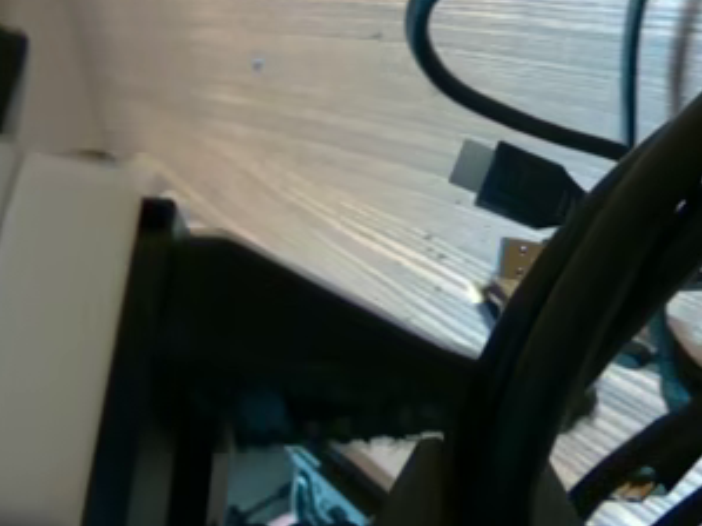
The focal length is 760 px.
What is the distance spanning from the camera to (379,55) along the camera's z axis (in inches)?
15.28

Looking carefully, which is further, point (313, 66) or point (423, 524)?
point (313, 66)

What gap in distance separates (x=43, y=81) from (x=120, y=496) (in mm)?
815

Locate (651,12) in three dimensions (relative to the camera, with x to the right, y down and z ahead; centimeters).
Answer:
(10.2, -8.5, 24.2)

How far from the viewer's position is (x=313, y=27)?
17.07 inches

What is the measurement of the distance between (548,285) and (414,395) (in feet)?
0.182

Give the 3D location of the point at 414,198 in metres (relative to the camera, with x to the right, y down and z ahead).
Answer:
(0.035, -0.035, 0.407)

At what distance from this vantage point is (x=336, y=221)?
0.490 meters

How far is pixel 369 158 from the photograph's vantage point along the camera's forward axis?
0.430 meters

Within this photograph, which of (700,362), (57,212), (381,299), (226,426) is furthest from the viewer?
(381,299)

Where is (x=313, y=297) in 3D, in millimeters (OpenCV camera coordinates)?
(-6, 5, 130)

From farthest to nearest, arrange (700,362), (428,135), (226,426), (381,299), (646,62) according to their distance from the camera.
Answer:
(381,299), (428,135), (700,362), (646,62), (226,426)

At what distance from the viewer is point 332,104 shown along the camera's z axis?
0.445 m

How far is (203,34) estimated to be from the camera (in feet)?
1.864

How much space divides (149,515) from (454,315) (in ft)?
0.986

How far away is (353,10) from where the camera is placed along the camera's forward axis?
1.291 feet

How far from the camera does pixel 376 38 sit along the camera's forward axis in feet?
1.257

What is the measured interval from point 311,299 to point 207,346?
0.69 inches

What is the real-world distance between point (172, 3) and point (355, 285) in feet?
0.892

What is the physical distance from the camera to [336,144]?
1.497 feet

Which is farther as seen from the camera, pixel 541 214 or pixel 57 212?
pixel 541 214

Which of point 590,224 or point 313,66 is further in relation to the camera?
point 313,66
